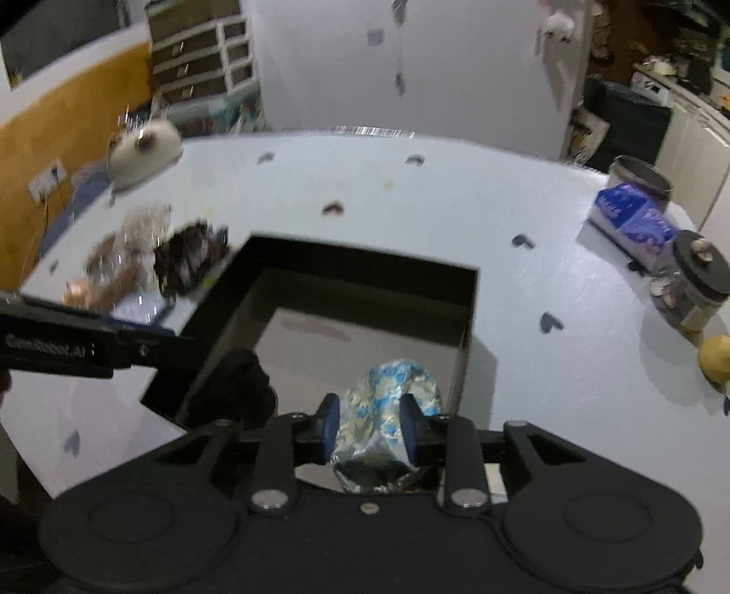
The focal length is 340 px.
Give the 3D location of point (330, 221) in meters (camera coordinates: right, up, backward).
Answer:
(-0.051, 0.116, -0.399)

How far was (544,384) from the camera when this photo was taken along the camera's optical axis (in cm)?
25.4

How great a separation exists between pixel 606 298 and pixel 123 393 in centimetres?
51.3

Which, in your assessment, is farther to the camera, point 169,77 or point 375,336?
point 169,77

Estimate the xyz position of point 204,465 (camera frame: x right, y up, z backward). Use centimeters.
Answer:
(-3.7, -3.3, -6.3)

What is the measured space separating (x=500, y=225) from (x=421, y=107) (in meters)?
0.876

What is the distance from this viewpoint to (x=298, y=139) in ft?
1.861

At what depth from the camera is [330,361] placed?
0.913ft

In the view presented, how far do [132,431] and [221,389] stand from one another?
12.7cm

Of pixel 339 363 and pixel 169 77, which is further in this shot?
pixel 169 77

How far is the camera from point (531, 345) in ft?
0.912

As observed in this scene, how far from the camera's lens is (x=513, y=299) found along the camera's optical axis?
0.310m

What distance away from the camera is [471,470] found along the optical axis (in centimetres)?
6.5

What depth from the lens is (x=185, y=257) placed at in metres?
0.322

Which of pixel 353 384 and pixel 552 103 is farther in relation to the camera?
pixel 552 103

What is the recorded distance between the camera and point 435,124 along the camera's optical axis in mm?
1040

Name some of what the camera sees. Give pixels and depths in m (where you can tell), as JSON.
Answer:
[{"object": "tissue pack", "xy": [634, 224], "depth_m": 0.314}, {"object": "black open box", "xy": [355, 260], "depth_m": 0.273}, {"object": "blue-and-white floral pouch", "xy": [388, 411]}, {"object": "lidded jar", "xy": [689, 283]}, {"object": "white pot", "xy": [142, 151], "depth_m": 0.502}]

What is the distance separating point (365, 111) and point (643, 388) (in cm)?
119.7
